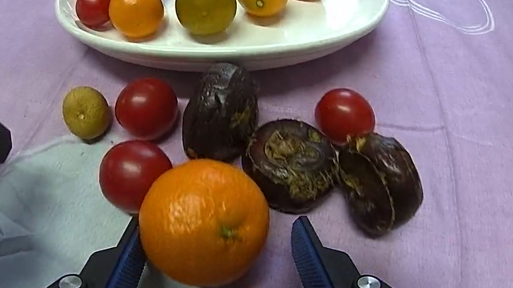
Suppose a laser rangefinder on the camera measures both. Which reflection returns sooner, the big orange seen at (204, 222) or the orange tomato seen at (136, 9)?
the big orange

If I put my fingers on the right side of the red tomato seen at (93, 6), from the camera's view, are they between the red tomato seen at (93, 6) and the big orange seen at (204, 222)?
yes

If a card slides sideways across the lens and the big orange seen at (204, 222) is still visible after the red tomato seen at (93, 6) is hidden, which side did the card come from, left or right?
left

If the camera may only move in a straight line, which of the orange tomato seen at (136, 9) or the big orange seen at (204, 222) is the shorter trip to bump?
the big orange

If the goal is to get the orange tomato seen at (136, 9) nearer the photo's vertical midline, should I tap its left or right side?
left

